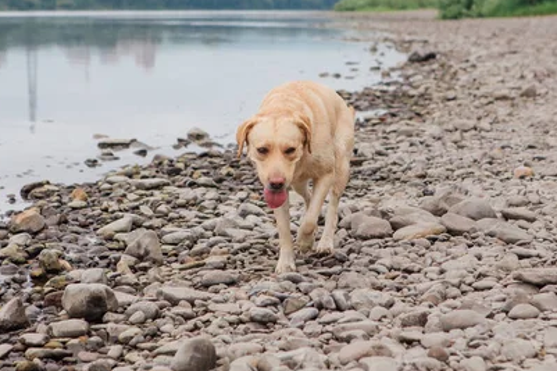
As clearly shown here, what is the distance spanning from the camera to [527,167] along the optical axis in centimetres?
968

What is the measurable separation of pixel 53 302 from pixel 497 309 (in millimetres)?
3275

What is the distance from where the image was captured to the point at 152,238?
748 centimetres

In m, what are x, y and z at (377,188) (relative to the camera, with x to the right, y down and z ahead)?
(1.16, 0.03, 9.69)

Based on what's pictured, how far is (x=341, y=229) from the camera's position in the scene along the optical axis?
770cm

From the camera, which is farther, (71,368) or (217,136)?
(217,136)

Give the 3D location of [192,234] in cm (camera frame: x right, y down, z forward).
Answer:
(-83, 47, 797)

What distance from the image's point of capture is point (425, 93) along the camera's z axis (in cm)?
1822

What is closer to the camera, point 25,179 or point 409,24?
point 25,179

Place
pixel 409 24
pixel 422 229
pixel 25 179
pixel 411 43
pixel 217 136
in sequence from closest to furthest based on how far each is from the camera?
pixel 422 229
pixel 25 179
pixel 217 136
pixel 411 43
pixel 409 24

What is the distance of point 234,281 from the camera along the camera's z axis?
6.52m

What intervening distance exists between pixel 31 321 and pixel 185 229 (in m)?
2.42

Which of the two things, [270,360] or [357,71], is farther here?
[357,71]

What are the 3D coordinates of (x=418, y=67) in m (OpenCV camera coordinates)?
(4.30, -3.62, 25.08)

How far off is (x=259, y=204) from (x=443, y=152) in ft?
11.1

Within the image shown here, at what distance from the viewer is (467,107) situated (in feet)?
51.3

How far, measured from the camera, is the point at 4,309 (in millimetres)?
5845

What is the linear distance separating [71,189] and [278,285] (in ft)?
16.4

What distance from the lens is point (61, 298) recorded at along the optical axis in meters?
6.26

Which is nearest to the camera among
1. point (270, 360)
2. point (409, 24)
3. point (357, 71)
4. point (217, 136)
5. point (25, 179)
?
point (270, 360)

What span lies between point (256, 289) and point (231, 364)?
150 cm

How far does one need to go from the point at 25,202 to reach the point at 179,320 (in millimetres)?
4865

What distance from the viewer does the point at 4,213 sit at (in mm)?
9335
